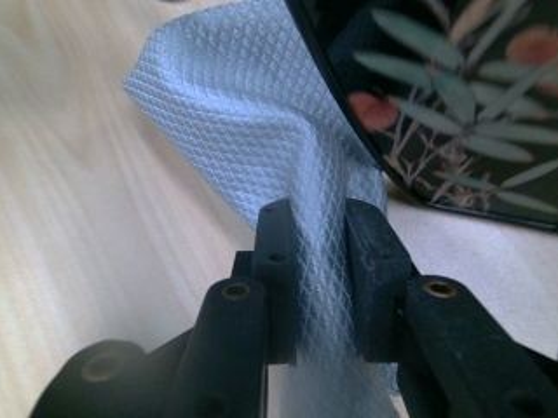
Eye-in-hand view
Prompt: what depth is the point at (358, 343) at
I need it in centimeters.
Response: 7.2 cm from the camera.

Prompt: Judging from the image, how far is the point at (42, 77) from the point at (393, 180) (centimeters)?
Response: It's about 15.9 cm.

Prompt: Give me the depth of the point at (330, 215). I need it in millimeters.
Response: That's 81 mm.

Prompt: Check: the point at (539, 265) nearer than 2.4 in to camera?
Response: Nope

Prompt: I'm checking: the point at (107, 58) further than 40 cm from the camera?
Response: Nope

